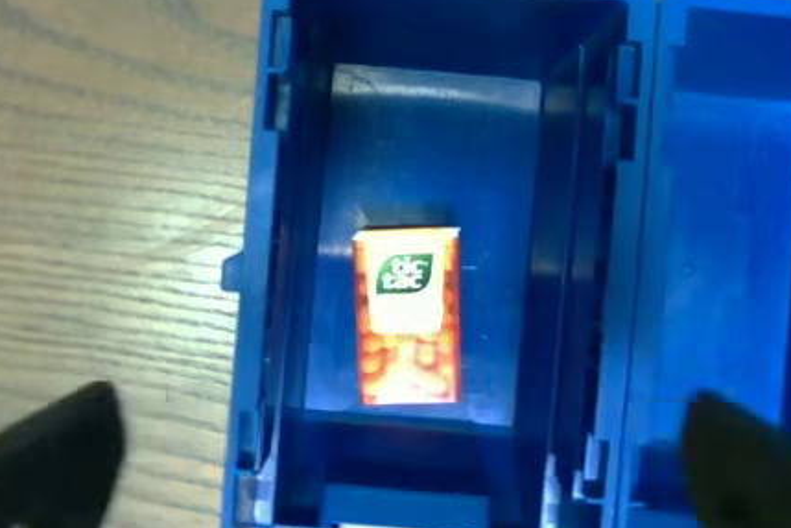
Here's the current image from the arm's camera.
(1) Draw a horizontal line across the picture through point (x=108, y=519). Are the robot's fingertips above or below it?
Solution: In the picture, the robot's fingertips are above point (x=108, y=519).
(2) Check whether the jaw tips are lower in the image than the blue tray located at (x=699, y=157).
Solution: Yes.
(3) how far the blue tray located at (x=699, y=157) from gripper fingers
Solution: The fingertips are 0.185 metres from the blue tray located at (x=699, y=157).
